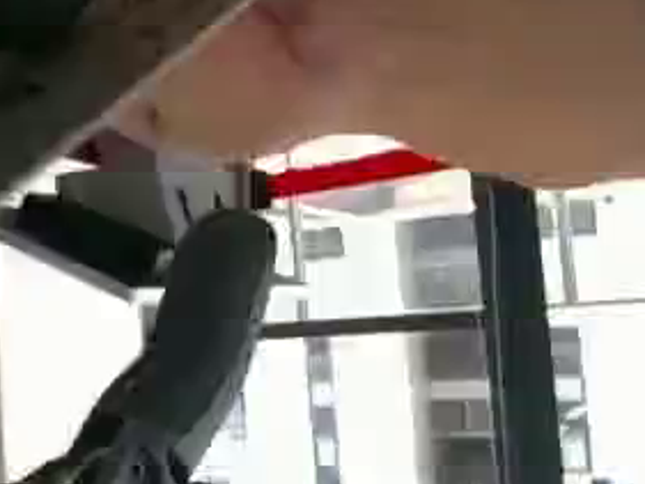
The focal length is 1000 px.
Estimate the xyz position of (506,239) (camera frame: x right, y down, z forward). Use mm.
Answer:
(540, -7, 3343)

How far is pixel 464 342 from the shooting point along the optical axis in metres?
3.56

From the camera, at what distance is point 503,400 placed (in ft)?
10.74

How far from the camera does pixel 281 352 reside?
12.360 ft

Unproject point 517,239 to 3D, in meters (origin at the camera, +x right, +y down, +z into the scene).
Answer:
(0.575, -0.007, 3.350)

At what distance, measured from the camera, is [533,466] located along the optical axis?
10.626ft

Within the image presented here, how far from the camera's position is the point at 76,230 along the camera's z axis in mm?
1193

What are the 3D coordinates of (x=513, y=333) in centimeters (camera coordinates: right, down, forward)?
(55.5, 28.4, 330.4)

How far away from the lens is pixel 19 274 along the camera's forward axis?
3.13 metres

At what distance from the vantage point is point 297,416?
373.8cm

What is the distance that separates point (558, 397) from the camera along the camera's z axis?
3.34 meters

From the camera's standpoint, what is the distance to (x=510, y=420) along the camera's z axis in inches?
128.63
